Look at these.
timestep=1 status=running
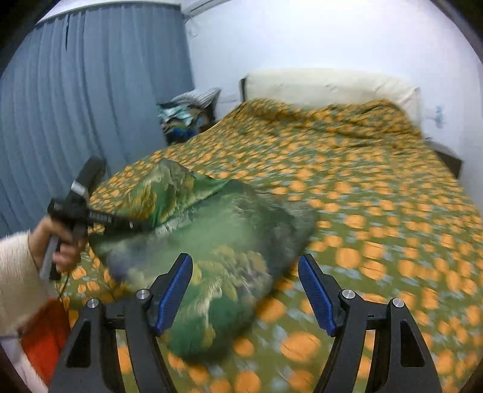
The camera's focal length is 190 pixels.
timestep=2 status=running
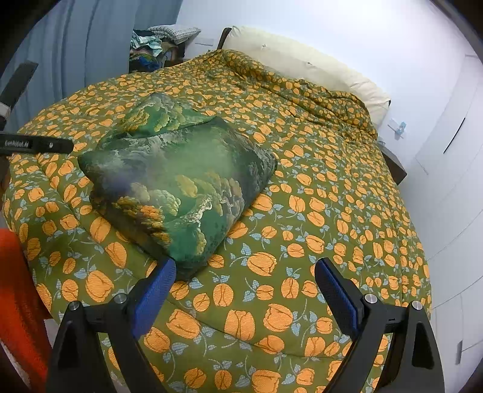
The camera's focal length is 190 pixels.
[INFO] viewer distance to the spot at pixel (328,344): 21 cm
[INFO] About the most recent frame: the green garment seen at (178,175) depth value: 23 cm
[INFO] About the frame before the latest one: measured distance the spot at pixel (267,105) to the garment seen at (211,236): 132 cm
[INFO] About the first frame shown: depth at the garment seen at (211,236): 26 cm
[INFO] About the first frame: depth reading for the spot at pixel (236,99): 191 cm
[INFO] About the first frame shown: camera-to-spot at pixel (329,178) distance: 57 cm
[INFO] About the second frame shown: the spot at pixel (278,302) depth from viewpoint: 25 cm
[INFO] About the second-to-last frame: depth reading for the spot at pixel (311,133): 102 cm
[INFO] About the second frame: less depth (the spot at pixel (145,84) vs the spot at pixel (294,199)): the spot at pixel (294,199)
